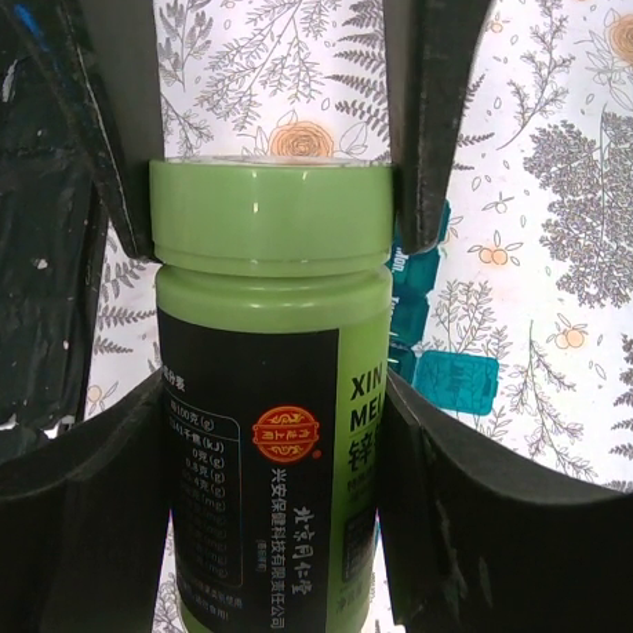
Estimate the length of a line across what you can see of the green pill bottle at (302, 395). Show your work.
True size ≈ 4.4 cm
Edge pixels: (166, 395), (384, 395)
Size in pixels = 384 - 166 = 218 px
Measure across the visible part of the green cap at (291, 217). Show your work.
True size ≈ 4.4 cm
Edge pixels: (152, 217), (392, 217)
Size in pixels = 392 - 152 = 240 px
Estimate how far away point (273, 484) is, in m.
0.103
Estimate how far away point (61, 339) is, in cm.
30.6
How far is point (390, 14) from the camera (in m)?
0.104
